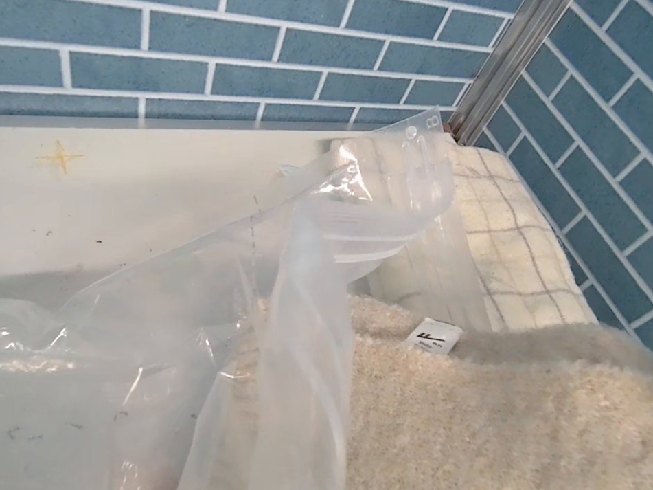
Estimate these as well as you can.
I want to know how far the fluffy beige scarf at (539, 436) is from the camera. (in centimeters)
The camera is 16.5 centimeters from the fluffy beige scarf at (539, 436).
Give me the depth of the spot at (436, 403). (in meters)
0.182 meters or so.
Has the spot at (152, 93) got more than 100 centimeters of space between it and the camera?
No
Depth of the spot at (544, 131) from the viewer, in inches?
I'd estimate 21.3 inches.
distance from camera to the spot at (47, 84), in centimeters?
It's about 39.6 centimeters away.
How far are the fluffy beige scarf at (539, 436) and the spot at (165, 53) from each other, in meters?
Roughly 0.400 meters.
